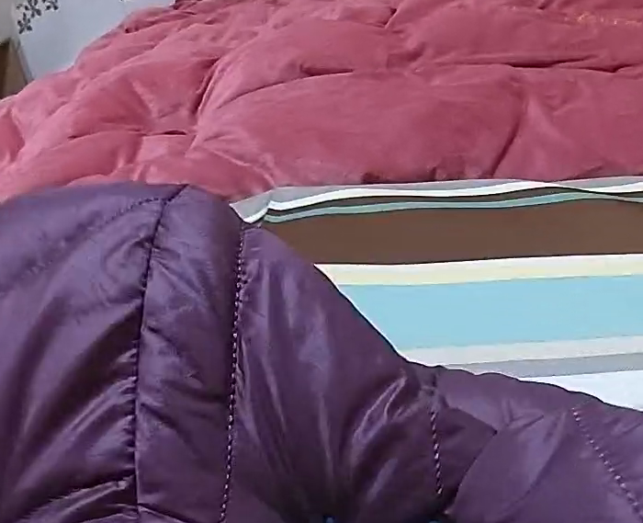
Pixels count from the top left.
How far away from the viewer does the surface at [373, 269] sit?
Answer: Approx. 0.256 meters
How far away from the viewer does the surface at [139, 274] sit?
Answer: Approx. 0.109 meters
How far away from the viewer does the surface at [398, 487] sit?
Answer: Approx. 0.100 meters
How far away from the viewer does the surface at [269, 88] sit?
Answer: Approx. 0.582 meters
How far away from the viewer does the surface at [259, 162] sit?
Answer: Approx. 0.460 meters
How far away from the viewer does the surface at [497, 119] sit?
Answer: Approx. 0.472 meters
